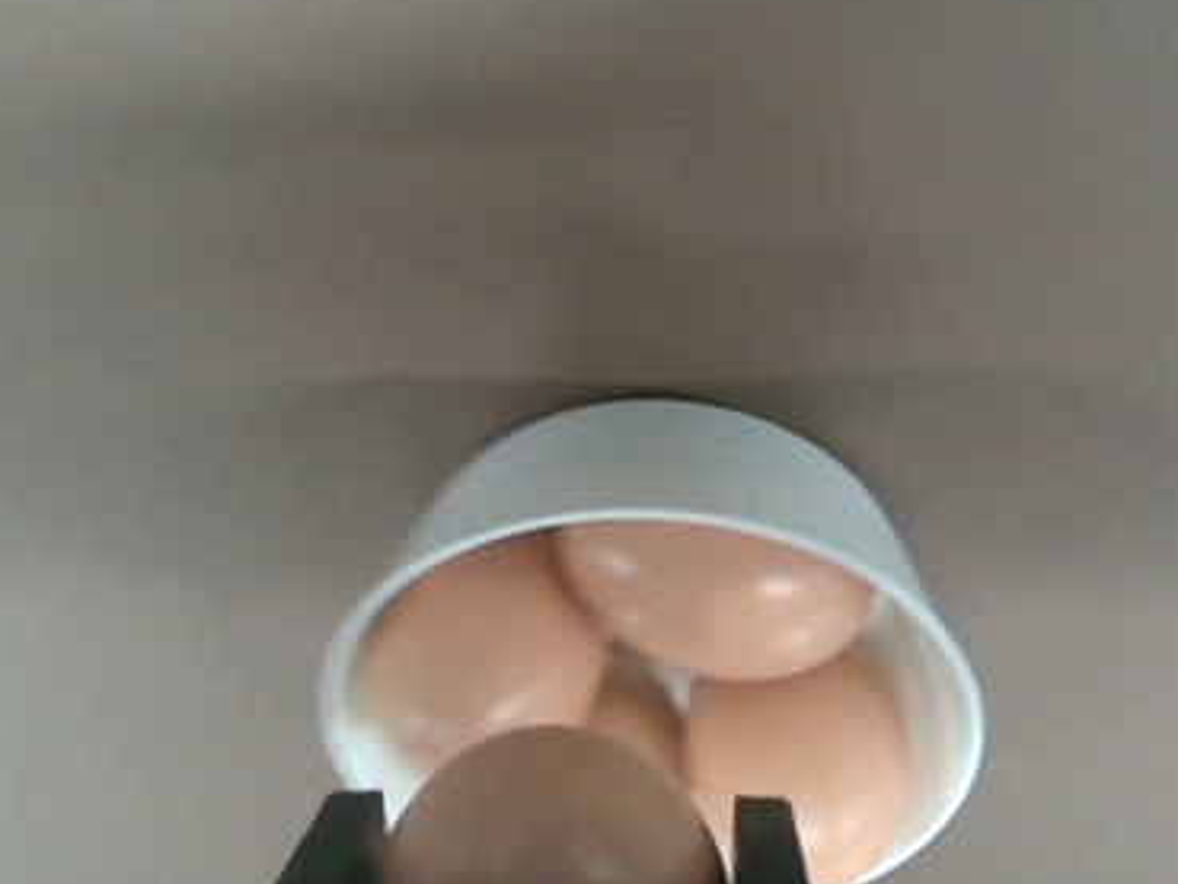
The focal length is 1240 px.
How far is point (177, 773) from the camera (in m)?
0.315
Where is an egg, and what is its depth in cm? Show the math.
Position in the image: (713, 601)
Endpoints: (560, 563), (854, 636)
Span in the image = sqrt((854 - 560)**2 + (636 - 563)**2) = 303 px
Physical span ~ 5.2 cm
Depth = focal length * physical span / span in the image = 1240 * 5.2 / 303 = 21.3 cm
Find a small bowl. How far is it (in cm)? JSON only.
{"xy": [684, 461], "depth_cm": 20.5}
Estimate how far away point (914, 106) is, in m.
0.194
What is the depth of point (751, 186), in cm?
20.4
